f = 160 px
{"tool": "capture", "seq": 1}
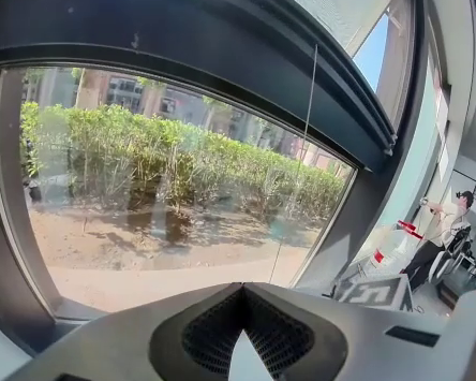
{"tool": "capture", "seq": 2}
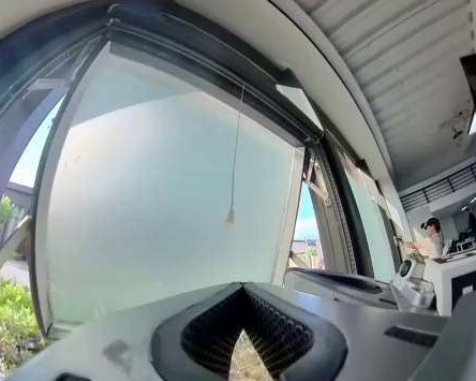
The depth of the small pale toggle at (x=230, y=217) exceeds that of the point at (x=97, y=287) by 224 mm.
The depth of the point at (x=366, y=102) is 1255 mm.
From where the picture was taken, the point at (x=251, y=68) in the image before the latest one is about 155 mm away.
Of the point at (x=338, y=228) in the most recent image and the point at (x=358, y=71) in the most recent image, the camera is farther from the point at (x=358, y=71) in the most recent image.
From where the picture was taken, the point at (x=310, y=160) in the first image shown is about 414 mm away.
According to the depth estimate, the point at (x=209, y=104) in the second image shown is 475 mm from the camera.
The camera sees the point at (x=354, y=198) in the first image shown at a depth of 474 mm.
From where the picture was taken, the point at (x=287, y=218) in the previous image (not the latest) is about 498 mm away.
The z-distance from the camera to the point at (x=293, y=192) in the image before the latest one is 455 mm.
